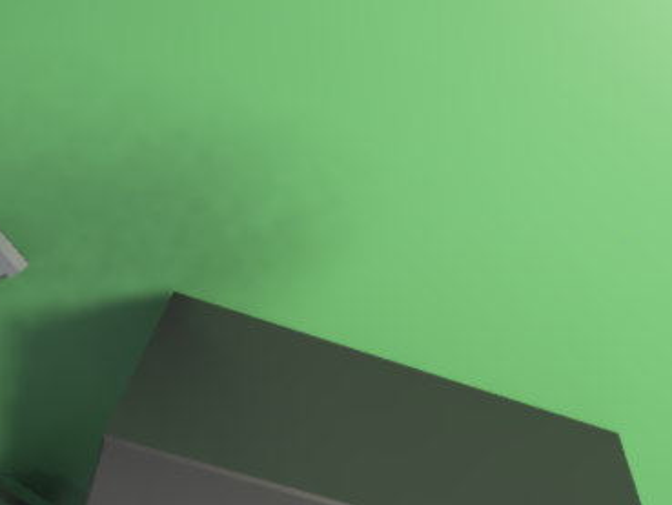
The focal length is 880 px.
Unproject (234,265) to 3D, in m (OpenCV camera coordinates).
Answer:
(-0.025, 0.003, 0.226)

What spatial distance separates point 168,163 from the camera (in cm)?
21.5

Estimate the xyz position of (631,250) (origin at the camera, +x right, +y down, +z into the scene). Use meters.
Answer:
(0.074, 0.000, 0.215)

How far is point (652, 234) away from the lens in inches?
8.38

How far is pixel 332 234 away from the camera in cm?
22.0

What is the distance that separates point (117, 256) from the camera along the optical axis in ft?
0.747

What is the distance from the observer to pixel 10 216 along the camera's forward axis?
8.85 inches

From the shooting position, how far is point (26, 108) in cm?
21.2

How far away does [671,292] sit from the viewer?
0.220 meters

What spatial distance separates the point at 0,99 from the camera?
21.1cm

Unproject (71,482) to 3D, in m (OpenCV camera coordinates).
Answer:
(-0.076, 0.067, 0.263)

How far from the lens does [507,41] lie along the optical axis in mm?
195
